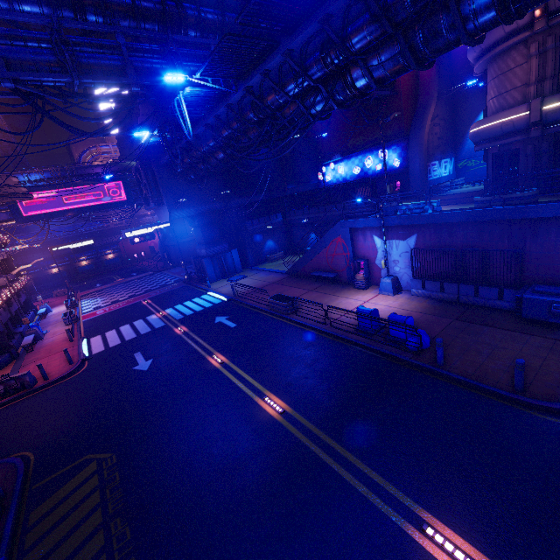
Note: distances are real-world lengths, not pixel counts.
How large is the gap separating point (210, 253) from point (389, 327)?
2200 cm

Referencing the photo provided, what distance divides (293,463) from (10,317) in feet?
92.5

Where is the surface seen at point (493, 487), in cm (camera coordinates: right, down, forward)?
(488, 476, 641)

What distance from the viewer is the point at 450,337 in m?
11.9

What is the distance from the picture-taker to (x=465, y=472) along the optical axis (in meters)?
6.84

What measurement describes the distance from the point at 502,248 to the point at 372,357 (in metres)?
7.92

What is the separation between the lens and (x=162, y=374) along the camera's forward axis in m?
14.4

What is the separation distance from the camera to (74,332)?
23.3 meters

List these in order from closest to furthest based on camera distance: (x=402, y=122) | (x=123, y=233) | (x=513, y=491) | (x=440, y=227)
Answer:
(x=513, y=491)
(x=440, y=227)
(x=402, y=122)
(x=123, y=233)

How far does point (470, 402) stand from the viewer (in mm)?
8781

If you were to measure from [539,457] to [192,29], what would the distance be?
23.4 metres

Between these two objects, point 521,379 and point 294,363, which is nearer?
point 521,379

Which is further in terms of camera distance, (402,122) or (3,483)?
(402,122)

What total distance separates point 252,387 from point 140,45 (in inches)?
723

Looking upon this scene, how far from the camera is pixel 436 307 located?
14.6 metres

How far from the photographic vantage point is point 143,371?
15023 mm

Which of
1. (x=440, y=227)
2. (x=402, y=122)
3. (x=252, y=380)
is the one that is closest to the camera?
(x=252, y=380)

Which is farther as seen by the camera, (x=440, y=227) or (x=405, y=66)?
(x=440, y=227)

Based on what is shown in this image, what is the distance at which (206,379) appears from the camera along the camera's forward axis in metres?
13.1

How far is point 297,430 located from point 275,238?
2707 cm

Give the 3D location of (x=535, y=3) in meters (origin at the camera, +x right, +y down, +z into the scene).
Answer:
(6.52, -7.04, 7.14)

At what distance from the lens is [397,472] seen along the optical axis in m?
7.18

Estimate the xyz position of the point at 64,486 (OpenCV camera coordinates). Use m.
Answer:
(-6.90, 6.59, 8.96)
